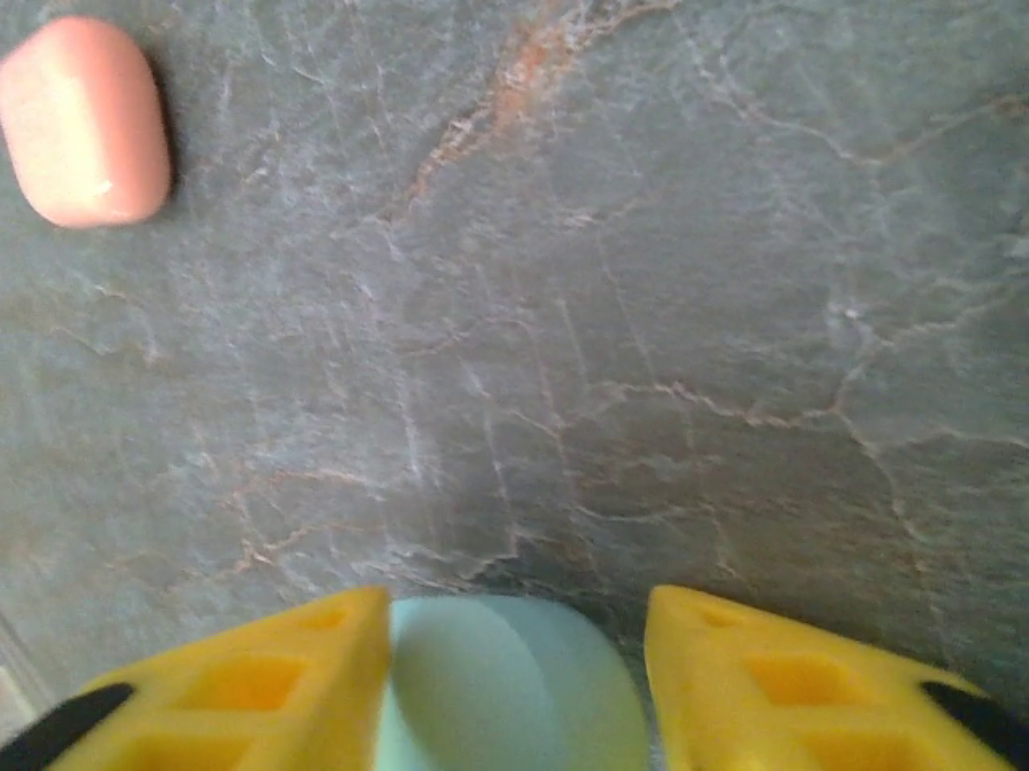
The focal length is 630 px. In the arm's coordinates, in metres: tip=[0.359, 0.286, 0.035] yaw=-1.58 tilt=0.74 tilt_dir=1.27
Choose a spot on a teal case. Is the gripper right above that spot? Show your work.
Teal case: pixel (507, 683)
Going straight down, the gripper lands at: (523, 616)
Gap right in the image ≈ 0.005 m, after correcting for the viewing angle (in raw pixels, the point is left of the landing spot)
Gap up in the image ≈ -0.003 m
Image right, in the arm's axes = (cos(yaw), sin(yaw)) = (cos(-1.58), sin(-1.58)) = (-0.009, -1.000)
Image up, in the arm's axes = (-sin(yaw), cos(yaw)) = (1.000, -0.009)
Move = gap right × image right + gap up × image up = 0.005 × (-0.009, -1.000) + (-0.003) × (1.000, -0.009) = (-0.003, -0.005) m
New position = tip + move = (0.359, 0.286) + (-0.003, -0.005) = (0.356, 0.281) m
Distance to move = √((-0.003)² + (-0.005)²) = 0.006 m
Lined up (within 0.02 m)? 0.006 < 0.02, so yes
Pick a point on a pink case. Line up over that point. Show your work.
Pink case: pixel (84, 121)
Going straight down, the gripper lands at: (523, 616)
Gap right in the image ≈ -0.116 m
Gap up in the image ≈ 0.079 m
Image right, in the arm's axes = (cos(yaw), sin(yaw)) = (cos(-1.58), sin(-1.58)) = (-0.009, -1.000)
Image up, in the arm's axes = (-sin(yaw), cos(yaw)) = (1.000, -0.009)
Move = gap right × image right + gap up × image up = -0.116 × (-0.009, -1.000) + 0.079 × (1.000, -0.009) = (0.080, 0.115) m
New position = tip + move = (0.359, 0.286) + (0.080, 0.115) = (0.439, 0.401) m
Distance to move = √(0.080² + 0.115²) = 0.140 m
Lined up before the move (within 0.02 m)? 0.140 ≥ 0.02, so no
